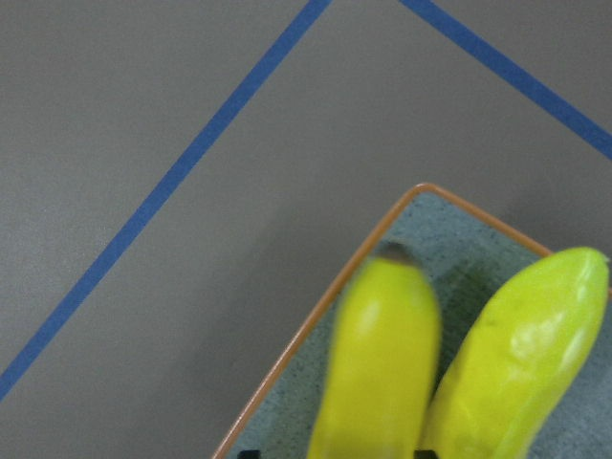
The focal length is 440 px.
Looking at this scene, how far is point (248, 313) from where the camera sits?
248mm

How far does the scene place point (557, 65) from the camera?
23.0cm

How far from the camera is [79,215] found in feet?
0.870

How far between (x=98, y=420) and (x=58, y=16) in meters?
0.246

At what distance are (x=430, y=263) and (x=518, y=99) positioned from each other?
11.4 centimetres

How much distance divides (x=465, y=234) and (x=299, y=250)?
0.097m

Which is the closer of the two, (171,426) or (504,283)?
(504,283)

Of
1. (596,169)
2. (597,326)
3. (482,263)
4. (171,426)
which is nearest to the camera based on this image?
(597,326)

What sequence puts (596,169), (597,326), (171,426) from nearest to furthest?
(597,326), (596,169), (171,426)

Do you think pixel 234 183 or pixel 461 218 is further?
pixel 234 183

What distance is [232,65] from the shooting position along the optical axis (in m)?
0.256

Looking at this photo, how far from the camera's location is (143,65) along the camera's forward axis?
0.263 meters

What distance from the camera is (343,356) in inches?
6.64

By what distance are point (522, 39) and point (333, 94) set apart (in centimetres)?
10.3

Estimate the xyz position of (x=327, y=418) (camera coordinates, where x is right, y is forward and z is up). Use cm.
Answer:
(0.8, 17.1, -7.2)

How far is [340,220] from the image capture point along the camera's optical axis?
243mm

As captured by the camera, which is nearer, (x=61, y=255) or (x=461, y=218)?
(x=461, y=218)

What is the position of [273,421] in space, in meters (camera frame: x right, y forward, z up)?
(-0.014, 0.187, -0.080)

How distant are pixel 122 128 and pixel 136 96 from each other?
2.1 cm

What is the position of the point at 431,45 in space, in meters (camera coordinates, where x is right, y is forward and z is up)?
(0.068, 0.240, 0.101)

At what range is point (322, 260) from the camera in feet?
0.799

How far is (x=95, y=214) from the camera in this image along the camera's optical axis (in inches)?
10.39

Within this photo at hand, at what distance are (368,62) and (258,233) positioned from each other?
113 mm
